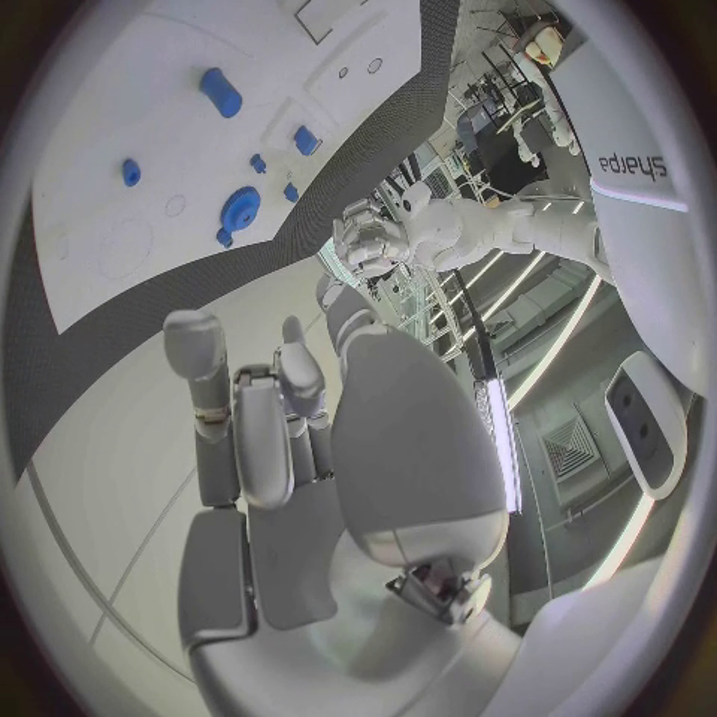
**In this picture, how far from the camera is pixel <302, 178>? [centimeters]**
29.2 centimeters

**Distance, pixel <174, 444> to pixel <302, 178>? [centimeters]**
116.3 centimeters

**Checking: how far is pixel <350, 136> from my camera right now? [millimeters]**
274 millimeters

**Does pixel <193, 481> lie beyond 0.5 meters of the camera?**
Yes

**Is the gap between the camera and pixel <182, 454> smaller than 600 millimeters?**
No

